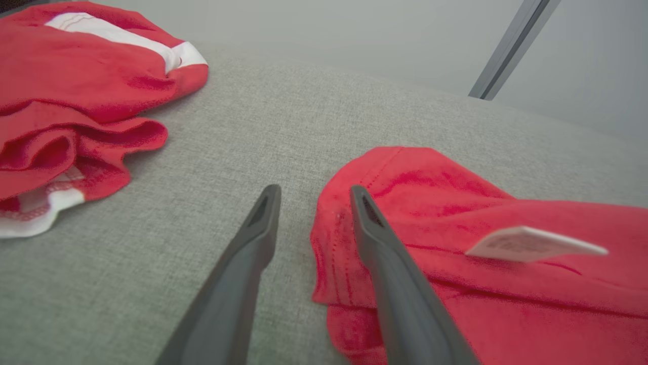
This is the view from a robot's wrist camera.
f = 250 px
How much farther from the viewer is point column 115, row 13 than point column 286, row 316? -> 137 mm
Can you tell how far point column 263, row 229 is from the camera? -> 81 mm
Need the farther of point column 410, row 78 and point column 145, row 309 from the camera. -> point column 410, row 78
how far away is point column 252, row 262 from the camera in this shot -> 72 mm
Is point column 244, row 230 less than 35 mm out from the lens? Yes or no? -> no
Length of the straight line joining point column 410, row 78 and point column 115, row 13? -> 521 mm
